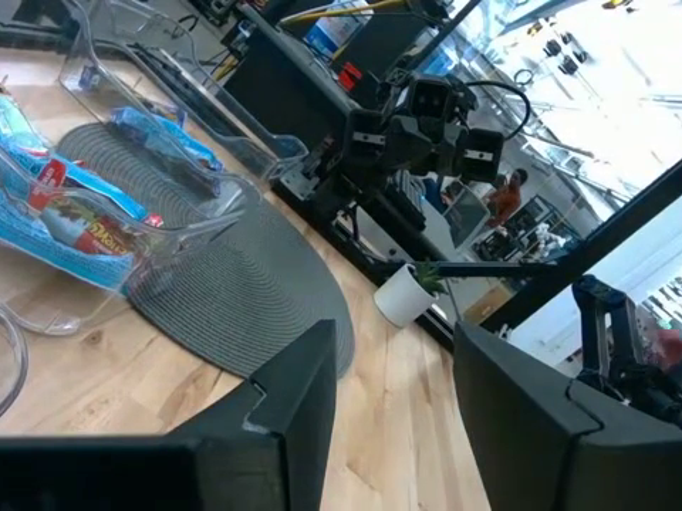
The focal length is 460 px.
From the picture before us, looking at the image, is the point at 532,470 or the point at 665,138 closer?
the point at 532,470

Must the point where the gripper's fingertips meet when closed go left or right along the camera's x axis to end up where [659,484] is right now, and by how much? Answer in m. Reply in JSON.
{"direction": "right", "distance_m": 0.018}

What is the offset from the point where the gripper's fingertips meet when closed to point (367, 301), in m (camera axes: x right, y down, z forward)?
(0.023, 0.043, 0.521)

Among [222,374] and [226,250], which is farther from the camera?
[226,250]

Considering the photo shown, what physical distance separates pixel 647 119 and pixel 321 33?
2860 millimetres

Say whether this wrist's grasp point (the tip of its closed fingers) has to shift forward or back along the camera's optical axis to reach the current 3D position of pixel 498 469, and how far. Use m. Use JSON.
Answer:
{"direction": "back", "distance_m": 0.030}

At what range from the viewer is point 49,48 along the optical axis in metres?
0.457

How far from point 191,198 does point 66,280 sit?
0.186 meters

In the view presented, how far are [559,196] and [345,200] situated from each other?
281.4 centimetres

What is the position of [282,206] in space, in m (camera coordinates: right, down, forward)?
(-0.082, -0.069, 0.653)

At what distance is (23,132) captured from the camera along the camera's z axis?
28.7 centimetres

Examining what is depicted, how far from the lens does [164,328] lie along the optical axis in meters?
0.287

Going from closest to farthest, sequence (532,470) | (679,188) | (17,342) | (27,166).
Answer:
(532,470), (17,342), (27,166), (679,188)

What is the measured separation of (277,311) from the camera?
38.7 cm

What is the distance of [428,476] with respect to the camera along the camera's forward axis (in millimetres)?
437

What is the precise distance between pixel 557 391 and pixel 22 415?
0.222 m

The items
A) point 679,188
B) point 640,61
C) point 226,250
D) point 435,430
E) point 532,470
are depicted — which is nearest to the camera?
point 532,470

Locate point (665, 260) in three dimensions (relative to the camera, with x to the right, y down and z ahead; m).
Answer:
(2.227, 0.034, 3.062)

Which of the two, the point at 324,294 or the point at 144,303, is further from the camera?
the point at 324,294

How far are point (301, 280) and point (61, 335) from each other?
11.39 inches

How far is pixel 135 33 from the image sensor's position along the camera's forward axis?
1.762ft

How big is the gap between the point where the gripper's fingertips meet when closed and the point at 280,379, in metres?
0.042

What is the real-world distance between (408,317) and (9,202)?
0.485 metres

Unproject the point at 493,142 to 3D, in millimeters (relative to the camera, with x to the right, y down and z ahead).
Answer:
(177, -131, 528)

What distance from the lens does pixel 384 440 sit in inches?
16.67

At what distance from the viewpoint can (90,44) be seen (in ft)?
1.474

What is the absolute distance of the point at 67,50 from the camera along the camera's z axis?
478 mm
